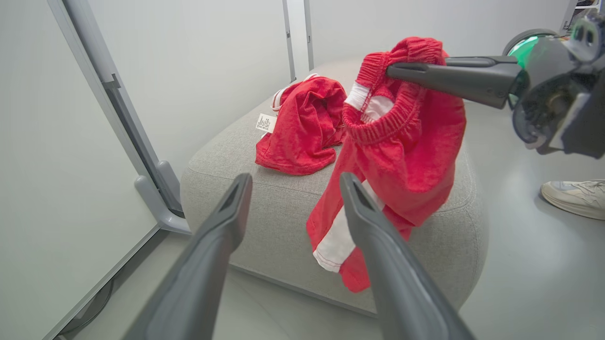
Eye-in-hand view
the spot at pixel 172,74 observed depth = 27 inches
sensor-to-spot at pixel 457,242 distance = 11 inches
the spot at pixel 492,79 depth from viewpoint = 5 inches
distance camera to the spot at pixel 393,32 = 45 inches
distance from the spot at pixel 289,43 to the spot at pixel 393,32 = 24 inches
